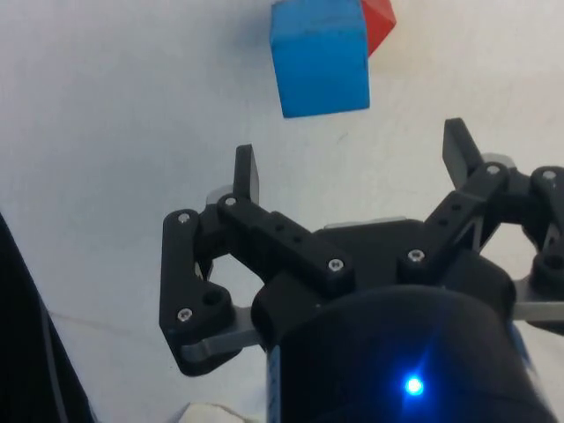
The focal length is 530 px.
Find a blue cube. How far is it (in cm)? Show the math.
Position in the image: (318, 35)
Opposite edges: (273, 59), (366, 55)
Size in the image = √((366 - 273)² + (59 - 55)²) = 93 px
Physical size ≈ 4.8 cm
Distance from the camera = focal length × physical size / size in the image = 530 × 4.8 / 93 = 27.4 cm
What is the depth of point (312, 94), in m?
0.29
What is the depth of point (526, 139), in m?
0.43
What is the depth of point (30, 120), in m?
0.42
